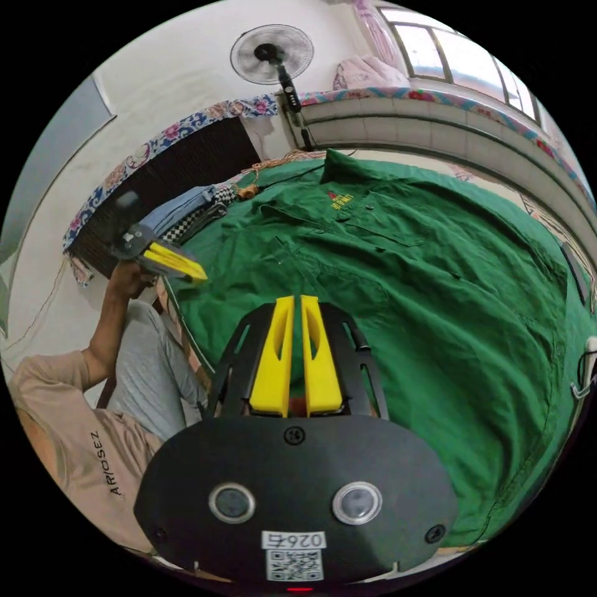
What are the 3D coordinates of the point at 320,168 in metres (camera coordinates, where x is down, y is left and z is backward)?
(-0.511, -0.085, -0.553)

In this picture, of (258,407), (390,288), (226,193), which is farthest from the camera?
(226,193)

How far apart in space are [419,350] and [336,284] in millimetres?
151

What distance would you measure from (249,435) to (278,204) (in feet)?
1.557

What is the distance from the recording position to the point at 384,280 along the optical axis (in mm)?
241

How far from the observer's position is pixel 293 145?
1.293 meters

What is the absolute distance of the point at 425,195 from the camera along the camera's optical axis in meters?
0.295

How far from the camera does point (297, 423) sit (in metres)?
0.047

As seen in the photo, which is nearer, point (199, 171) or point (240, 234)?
point (240, 234)

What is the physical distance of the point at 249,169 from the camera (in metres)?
0.867

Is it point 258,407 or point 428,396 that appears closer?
point 258,407

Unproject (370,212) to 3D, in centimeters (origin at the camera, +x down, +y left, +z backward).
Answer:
(-18.9, -15.5, -32.4)

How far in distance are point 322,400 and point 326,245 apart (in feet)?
0.949

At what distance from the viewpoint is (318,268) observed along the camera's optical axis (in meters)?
0.286

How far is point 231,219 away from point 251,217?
0.262 feet

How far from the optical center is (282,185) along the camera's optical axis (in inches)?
23.26

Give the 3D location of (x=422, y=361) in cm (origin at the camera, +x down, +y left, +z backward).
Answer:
(7.7, -15.8, -18.0)

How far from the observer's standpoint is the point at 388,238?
0.278 m

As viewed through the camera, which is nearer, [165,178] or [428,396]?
[428,396]

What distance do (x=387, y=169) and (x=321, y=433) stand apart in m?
0.662

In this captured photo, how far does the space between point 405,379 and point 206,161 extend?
4.576 ft

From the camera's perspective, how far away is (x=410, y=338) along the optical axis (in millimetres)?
199

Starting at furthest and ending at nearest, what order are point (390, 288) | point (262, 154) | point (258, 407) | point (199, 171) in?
point (262, 154) > point (199, 171) > point (390, 288) > point (258, 407)
